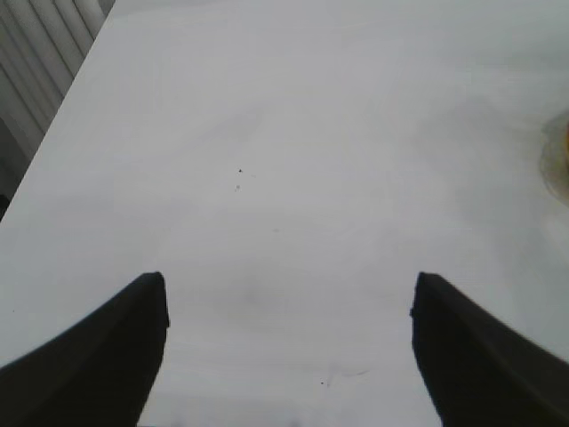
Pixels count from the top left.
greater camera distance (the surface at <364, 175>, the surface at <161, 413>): The surface at <364, 175>.
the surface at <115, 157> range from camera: 17.0 in.
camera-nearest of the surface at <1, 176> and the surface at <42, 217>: The surface at <42, 217>.
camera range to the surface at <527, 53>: 20.6 in.
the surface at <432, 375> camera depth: 4.3 in.
